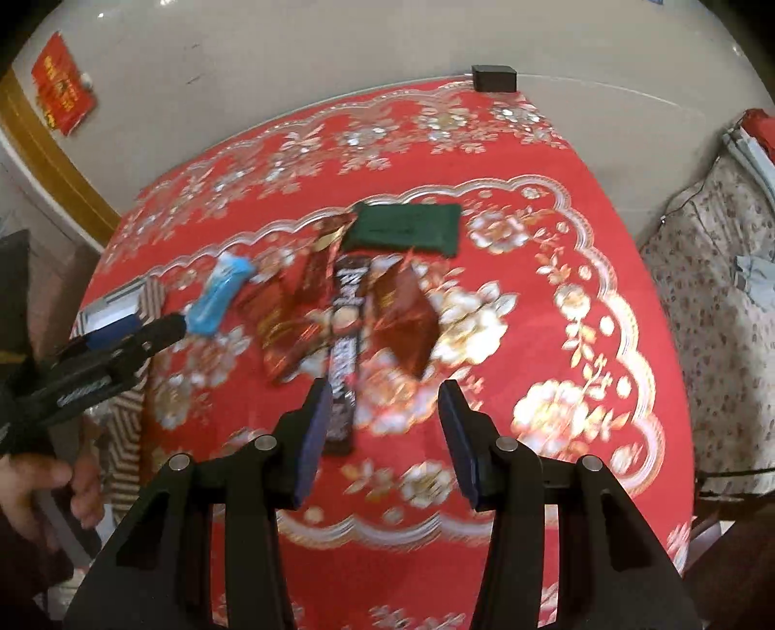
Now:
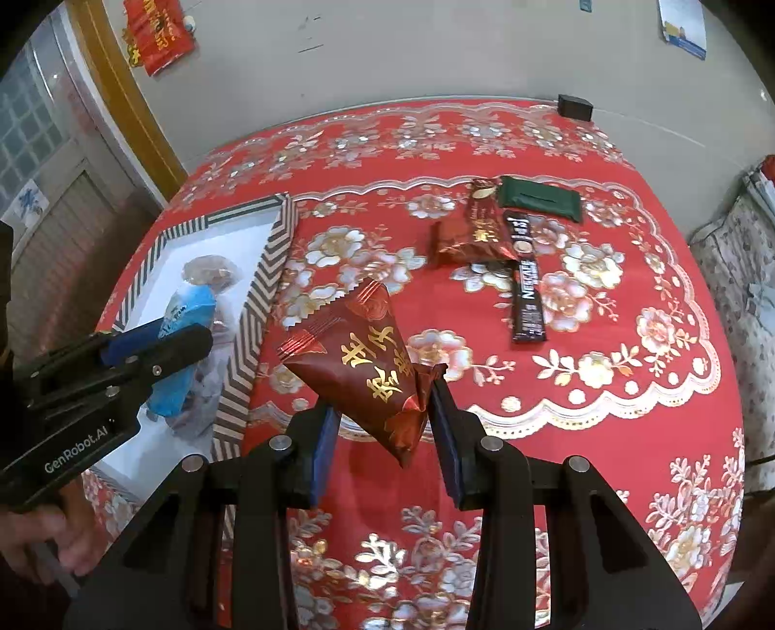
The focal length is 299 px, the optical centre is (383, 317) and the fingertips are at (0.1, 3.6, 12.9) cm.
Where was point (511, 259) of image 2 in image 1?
[328, 337]
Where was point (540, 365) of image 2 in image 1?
[348, 478]
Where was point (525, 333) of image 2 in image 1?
[325, 443]
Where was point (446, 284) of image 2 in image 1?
[261, 376]
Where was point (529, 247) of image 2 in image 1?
[353, 315]
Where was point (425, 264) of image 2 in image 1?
[248, 348]
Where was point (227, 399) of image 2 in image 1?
[117, 483]
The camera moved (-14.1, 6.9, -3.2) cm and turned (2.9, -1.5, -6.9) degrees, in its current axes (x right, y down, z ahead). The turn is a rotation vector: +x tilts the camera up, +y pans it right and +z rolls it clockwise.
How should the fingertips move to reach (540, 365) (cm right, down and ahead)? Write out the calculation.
Match in image 1: (348, 478)
Lens distortion: too large to triangulate
Depth ≈ 19.0 cm
Right of the camera ≈ 11.1 cm
Down from the camera ≈ 3.5 cm
Offset = (right, down, depth) - fingertips = (11.1, 3.5, 19.0) - (0.1, 3.6, 12.9) = (11.0, -0.1, 6.1) cm
Is that point where the fingertips would close? no
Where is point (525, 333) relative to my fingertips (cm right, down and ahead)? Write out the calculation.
Match in image 1: (325, 443)
Lens distortion: too large to triangulate
Depth ≈ 19.5 cm
Right of the camera ≈ 10.0 cm
Down from the camera ≈ 1.1 cm
Offset = (right, down, depth) - fingertips = (10.0, 1.1, 19.5) - (0.1, 3.6, 12.9) = (9.9, -2.5, 6.6) cm
Is that point where the fingertips would close? no
